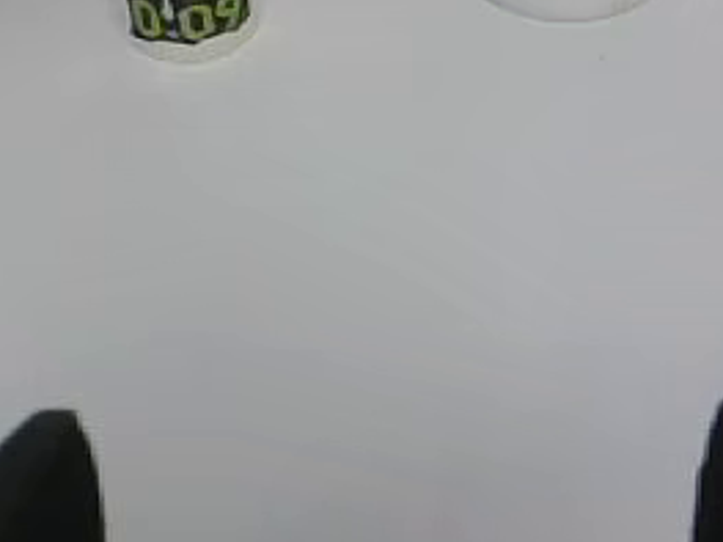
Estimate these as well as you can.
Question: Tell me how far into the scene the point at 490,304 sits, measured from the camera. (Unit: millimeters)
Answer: around 404 mm

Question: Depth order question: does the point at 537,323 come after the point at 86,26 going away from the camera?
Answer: no

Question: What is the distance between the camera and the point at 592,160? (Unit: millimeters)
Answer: around 434 mm

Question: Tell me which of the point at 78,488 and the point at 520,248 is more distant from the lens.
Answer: the point at 520,248

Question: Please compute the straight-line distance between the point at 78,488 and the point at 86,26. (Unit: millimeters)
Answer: around 390 mm

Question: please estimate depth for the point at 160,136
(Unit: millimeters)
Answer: around 449 mm

